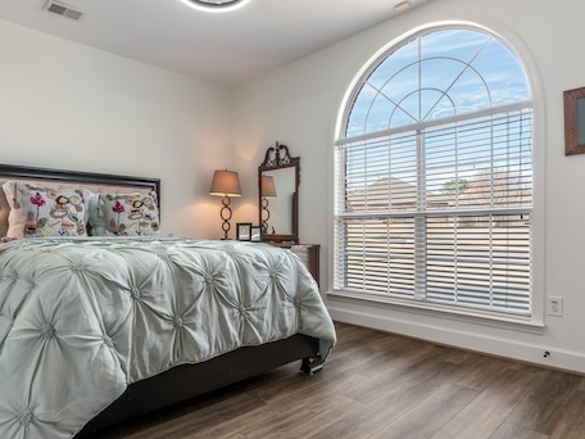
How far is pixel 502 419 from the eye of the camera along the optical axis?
1965mm

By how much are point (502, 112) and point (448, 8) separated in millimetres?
991

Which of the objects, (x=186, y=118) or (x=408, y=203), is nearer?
(x=408, y=203)

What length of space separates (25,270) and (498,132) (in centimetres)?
324

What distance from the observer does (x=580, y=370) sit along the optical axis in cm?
264

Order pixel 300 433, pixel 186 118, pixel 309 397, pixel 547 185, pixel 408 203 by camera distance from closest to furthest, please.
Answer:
1. pixel 300 433
2. pixel 309 397
3. pixel 547 185
4. pixel 408 203
5. pixel 186 118

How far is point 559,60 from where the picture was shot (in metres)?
2.79

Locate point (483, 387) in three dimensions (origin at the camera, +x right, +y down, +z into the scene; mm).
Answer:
(1106, 988, 2366)

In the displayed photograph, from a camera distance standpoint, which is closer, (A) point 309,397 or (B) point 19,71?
(A) point 309,397

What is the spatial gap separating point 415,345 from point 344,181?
1688 millimetres

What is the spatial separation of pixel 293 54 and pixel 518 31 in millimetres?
2091

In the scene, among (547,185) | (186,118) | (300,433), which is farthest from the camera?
(186,118)

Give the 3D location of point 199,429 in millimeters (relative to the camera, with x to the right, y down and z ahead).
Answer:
(-432, 965, 1697)

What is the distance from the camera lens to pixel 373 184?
376 centimetres

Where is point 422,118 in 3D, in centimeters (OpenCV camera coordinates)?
(111, -87, 347)

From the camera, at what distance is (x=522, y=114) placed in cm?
297

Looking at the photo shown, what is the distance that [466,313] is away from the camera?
311cm

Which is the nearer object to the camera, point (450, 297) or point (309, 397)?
point (309, 397)

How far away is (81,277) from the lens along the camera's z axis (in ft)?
4.76

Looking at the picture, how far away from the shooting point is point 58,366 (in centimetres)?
129

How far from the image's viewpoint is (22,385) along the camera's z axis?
1233mm

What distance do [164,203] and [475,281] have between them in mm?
3235

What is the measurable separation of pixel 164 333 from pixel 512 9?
323cm
